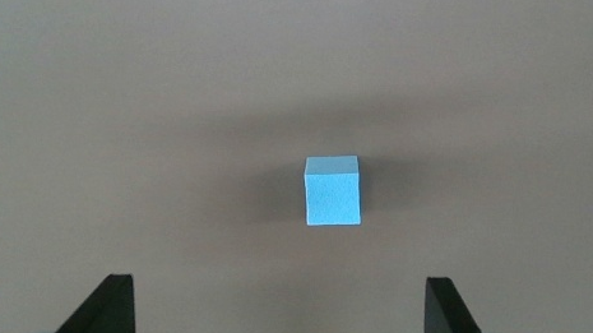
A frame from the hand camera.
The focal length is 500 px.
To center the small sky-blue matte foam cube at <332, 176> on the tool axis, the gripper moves 0.031 meters to the right and 0.052 meters down.
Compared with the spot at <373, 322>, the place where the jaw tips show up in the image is higher.
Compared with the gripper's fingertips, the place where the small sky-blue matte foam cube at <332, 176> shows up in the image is higher.
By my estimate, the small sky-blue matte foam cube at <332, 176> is 0.532 meters from the camera.
